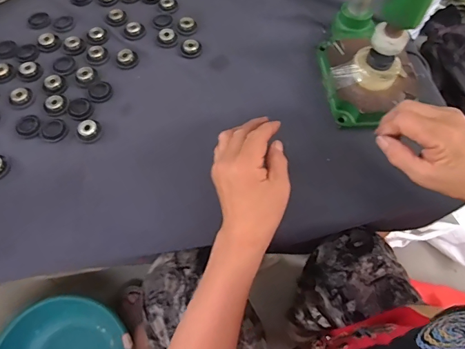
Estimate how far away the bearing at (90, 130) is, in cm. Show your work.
Opposite edges: (76, 129), (101, 129)
True size ≈ 3.1 cm
Size in pixels = 101 - 76 = 25 px
Focal length ≈ 390 px
Depth = focal length × true size / size in pixels = 390 × 3.1 / 25 = 48.4 cm
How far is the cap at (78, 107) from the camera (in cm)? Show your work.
Opposite edges: (67, 109), (93, 109)
True size ≈ 3.3 cm
Size in pixels = 93 - 67 = 26 px
Depth = focal length × true size / size in pixels = 390 × 3.3 / 26 = 49.5 cm
